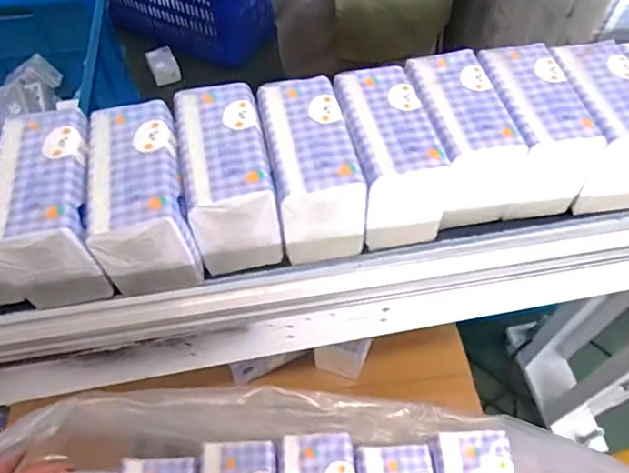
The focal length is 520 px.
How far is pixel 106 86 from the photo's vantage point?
124.0 cm

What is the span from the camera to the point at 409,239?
427 millimetres

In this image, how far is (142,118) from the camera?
381mm

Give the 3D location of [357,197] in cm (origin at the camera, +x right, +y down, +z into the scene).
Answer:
(3.1, -2.7, 36.4)

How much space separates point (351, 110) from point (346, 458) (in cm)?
27.8

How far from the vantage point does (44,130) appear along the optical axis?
1.240 feet

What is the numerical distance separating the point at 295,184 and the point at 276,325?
0.394 ft

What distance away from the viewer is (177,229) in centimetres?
34.2

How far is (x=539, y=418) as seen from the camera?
116.1 centimetres

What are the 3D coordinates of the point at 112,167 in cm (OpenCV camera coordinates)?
(-14.2, -4.8, 36.1)

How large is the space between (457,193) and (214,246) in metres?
0.19

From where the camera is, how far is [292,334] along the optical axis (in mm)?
426

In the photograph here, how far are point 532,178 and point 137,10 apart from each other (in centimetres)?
168.6

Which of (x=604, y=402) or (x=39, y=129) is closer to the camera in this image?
(x=39, y=129)

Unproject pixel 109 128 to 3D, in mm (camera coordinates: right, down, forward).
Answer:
(-151, -79, 379)

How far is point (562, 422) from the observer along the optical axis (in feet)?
3.67

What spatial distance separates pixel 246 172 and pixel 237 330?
0.13m

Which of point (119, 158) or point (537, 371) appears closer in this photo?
point (119, 158)

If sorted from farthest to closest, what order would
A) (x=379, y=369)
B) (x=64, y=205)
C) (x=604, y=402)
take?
(x=604, y=402), (x=379, y=369), (x=64, y=205)

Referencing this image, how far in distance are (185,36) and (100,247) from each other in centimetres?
162.5

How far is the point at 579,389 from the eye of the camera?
0.96 meters

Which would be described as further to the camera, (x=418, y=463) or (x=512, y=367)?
(x=512, y=367)

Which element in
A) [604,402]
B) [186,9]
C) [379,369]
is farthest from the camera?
[186,9]
